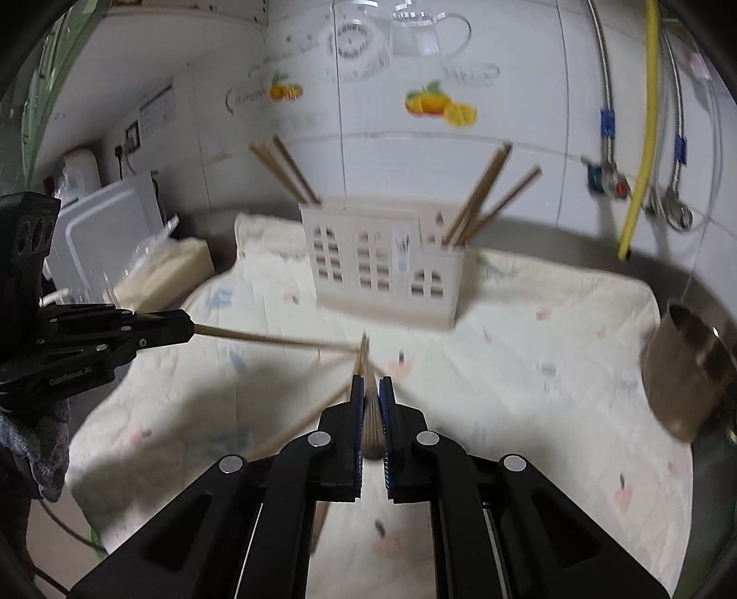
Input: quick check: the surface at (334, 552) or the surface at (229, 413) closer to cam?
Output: surface at (334, 552)
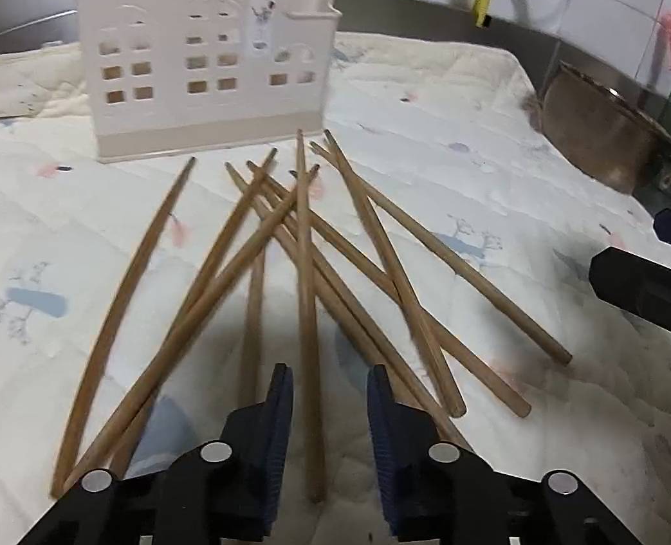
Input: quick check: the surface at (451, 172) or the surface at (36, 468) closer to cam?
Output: surface at (36, 468)
